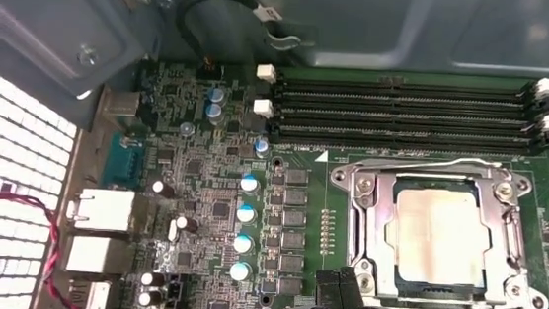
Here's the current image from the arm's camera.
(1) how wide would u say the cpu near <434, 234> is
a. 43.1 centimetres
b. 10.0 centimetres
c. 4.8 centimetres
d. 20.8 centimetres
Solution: c
